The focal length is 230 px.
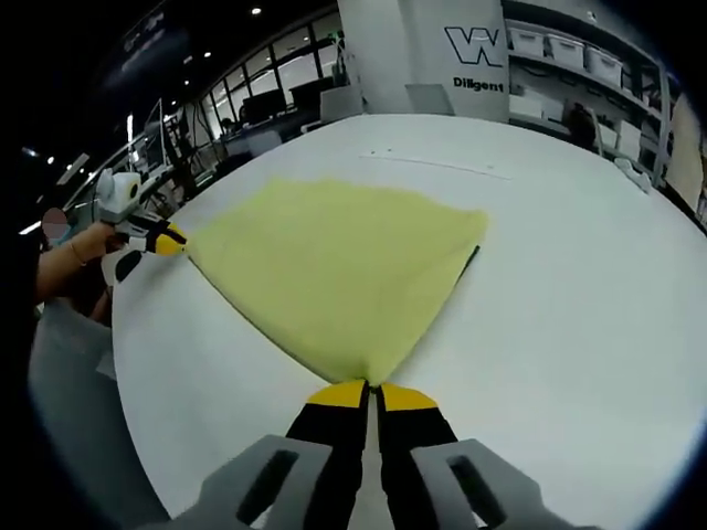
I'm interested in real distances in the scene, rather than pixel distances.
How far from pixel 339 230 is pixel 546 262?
0.680ft

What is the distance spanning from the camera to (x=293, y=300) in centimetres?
17.7

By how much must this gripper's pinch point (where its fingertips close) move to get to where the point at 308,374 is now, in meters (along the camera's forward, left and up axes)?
(0.013, 0.049, -0.010)

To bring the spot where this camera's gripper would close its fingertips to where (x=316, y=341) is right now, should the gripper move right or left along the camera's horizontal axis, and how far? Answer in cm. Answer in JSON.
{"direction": "left", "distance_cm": 4.4}

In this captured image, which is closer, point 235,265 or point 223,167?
point 235,265

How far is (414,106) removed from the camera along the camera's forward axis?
1465 mm

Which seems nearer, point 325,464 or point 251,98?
point 325,464

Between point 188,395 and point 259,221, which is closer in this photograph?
point 188,395

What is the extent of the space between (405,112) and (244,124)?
1873 millimetres

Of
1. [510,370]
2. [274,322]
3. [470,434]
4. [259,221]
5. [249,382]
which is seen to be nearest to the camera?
[470,434]

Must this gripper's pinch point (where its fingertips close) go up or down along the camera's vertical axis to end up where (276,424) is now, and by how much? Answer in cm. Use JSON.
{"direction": "down", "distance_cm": 3.9}

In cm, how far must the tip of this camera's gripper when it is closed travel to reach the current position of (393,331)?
2.6

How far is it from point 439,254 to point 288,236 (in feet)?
0.518

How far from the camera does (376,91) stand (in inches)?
73.27

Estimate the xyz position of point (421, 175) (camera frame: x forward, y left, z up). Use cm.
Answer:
(32.4, -8.4, 15.4)

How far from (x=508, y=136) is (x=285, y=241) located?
2.205ft

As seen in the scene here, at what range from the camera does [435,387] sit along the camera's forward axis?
0.124m

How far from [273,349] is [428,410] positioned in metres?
0.123

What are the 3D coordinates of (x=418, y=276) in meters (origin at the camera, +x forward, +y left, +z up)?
(0.168, -0.038, 0.000)

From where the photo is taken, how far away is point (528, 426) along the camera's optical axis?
3.57 inches

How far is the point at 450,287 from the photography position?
16.2cm

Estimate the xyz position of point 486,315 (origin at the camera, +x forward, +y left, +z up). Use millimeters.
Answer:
(151, -87, -28)

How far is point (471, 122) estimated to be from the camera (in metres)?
0.636

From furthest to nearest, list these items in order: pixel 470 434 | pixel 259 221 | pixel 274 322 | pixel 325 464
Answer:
pixel 259 221
pixel 274 322
pixel 470 434
pixel 325 464

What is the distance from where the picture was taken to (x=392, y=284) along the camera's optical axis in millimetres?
168

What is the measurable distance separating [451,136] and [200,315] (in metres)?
0.623

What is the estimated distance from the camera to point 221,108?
12.699 feet
